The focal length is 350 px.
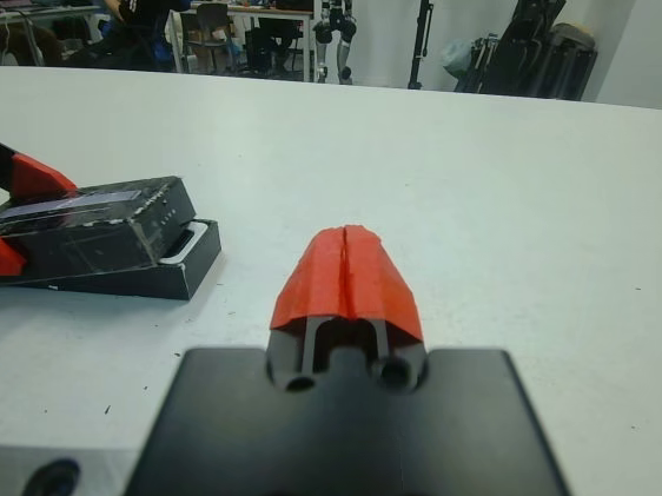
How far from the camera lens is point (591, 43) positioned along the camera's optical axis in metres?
2.26

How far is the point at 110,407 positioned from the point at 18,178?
0.15m

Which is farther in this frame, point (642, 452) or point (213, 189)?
point (213, 189)

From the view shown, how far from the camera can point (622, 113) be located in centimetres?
54.3

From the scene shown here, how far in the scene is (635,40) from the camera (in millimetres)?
1935

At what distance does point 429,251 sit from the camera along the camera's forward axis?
22.2 cm

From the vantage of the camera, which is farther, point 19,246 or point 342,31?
point 342,31

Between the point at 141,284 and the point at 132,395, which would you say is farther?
the point at 141,284

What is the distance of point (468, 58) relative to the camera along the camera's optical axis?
255.7cm

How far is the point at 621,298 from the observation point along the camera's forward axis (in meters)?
0.19

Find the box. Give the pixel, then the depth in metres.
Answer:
[183, 271], 0.169 metres

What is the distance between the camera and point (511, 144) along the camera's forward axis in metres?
0.40

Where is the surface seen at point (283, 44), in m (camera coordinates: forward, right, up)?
(3.196, -0.416, 1.782)

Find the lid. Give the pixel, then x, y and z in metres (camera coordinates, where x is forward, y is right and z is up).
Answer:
[88,216], at (0.165, -0.111, 0.014)

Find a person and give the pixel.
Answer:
[141,8]

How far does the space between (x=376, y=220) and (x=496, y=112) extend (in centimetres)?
37.2

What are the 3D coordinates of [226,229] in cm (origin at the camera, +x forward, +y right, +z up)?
(23.4, -6.8, 1.2)

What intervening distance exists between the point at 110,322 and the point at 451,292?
171 mm

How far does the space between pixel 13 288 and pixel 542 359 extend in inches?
10.32

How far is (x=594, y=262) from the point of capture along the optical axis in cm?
21.8
